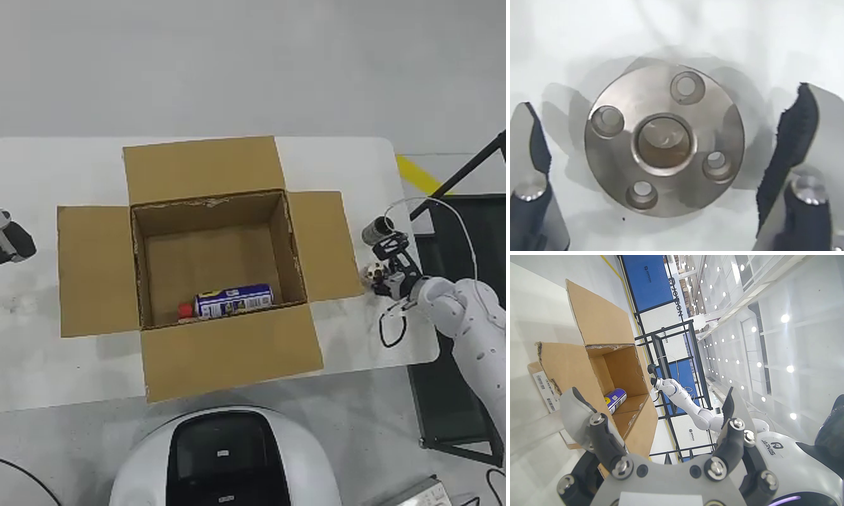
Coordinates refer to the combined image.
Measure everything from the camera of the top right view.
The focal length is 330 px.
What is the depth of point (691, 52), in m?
0.13
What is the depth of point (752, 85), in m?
0.13
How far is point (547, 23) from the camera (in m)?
0.13
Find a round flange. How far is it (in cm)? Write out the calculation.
Position in the image: (662, 145)
Endpoints: (609, 85), (719, 195)
Span in pixels = sqrt((719 - 609)**2 + (195 - 85)**2) = 156 px
Real span ~ 5.2 cm
Distance from the camera = focal length * real span / span in pixels = 330 * 5.2 / 156 = 11.0 cm
